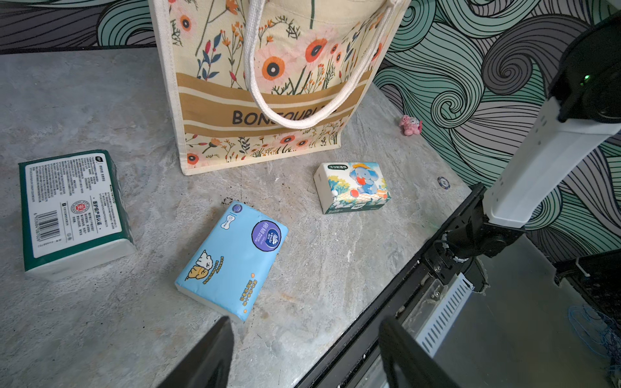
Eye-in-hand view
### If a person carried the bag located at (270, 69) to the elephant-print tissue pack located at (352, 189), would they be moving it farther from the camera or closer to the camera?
Farther.

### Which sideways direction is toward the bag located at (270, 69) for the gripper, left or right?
Left.

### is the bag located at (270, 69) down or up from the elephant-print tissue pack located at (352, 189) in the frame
Up.

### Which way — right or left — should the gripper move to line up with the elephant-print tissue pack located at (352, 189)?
Right.

